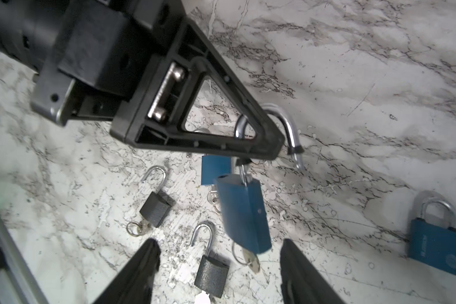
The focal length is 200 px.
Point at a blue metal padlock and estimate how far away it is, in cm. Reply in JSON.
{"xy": [436, 243], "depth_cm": 18.5}
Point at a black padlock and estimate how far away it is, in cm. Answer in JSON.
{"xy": [213, 269], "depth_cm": 21.5}
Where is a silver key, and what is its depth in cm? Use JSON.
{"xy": [201, 298], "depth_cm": 21.5}
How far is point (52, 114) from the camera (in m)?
0.074
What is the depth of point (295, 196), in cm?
23.2
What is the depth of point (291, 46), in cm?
29.1
